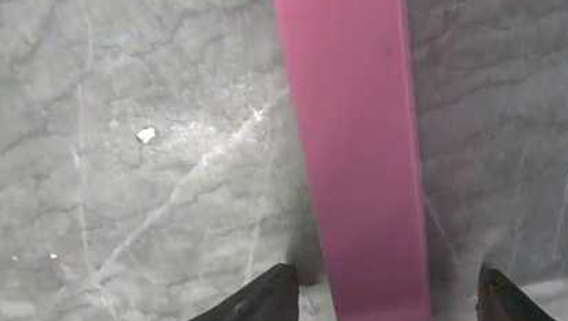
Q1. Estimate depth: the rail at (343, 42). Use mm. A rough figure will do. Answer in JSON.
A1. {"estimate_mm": 107}

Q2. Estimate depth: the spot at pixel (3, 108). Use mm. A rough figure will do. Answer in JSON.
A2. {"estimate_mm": 144}

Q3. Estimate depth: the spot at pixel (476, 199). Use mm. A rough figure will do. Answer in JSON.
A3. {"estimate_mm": 131}

